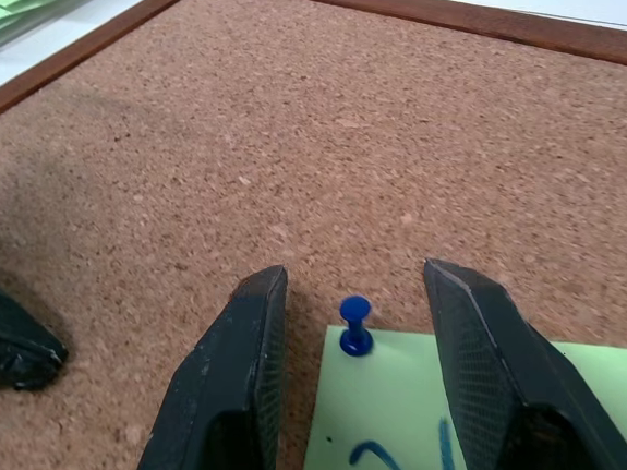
In this image, the depth of the point at (313,435) is roughly eighty-nine millimetres.
In this image, the depth of the green note near (412,401) is roughly ninety millimetres.
In this image, the depth of the corkboard near (299,134) is roughly one hundred forty-eight millimetres.
In this image, the depth of the blue pushpin near (352,326) is roughly ninety-three millimetres.
